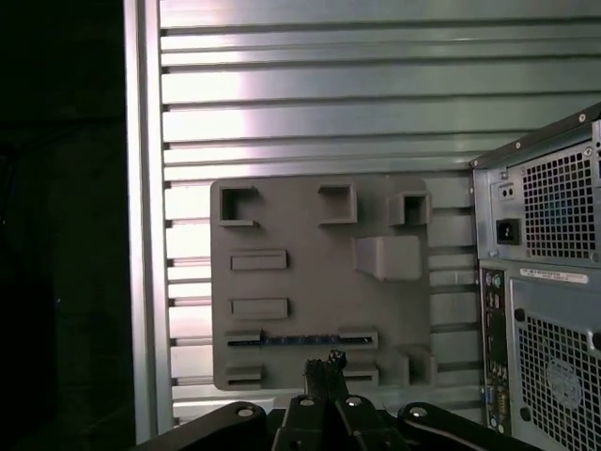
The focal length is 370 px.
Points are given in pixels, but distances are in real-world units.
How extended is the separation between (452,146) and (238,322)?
0.925 feet

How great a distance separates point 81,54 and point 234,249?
121.3cm

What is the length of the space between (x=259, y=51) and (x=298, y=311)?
0.885ft

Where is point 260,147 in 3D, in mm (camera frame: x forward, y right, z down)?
(381, -39, -85)

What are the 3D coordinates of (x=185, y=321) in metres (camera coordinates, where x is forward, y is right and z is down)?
(0.375, -0.115, 0.092)

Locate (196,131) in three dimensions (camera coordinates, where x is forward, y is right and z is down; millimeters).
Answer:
(381, -105, -102)

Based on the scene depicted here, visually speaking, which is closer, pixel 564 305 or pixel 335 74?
pixel 564 305

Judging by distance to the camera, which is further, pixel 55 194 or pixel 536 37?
pixel 55 194

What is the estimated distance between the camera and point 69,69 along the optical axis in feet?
3.94

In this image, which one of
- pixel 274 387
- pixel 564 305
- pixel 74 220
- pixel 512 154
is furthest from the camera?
pixel 74 220

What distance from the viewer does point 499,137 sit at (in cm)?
38.5

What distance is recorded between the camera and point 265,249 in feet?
1.21

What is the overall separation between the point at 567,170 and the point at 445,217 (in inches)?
5.02

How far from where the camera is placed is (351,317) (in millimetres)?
371

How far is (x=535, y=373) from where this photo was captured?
0.29m

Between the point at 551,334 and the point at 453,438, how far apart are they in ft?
0.75

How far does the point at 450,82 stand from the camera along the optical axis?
0.39 meters

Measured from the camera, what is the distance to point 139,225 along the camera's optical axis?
376mm

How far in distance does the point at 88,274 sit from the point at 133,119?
3.140 feet

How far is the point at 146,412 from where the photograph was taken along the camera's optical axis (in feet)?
1.21

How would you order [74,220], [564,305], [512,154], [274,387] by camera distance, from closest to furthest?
[564,305]
[512,154]
[274,387]
[74,220]

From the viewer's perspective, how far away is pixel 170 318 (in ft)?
1.23
